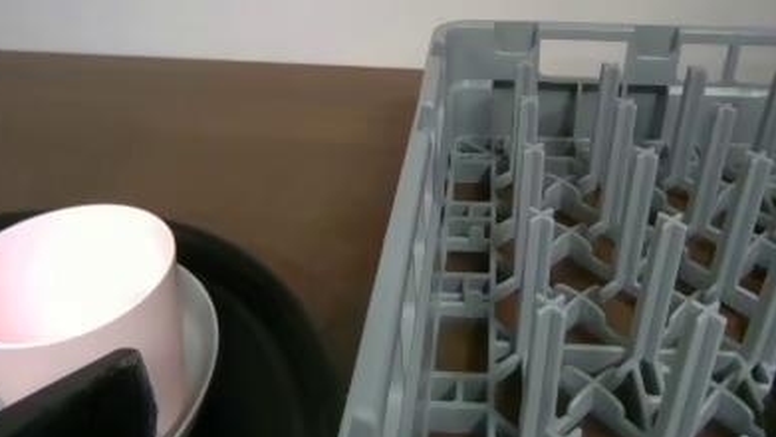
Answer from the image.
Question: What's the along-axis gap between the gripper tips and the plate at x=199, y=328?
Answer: 0.140 metres

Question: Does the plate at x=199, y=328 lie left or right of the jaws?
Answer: Left

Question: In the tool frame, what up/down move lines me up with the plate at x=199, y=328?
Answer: 0.108 metres down

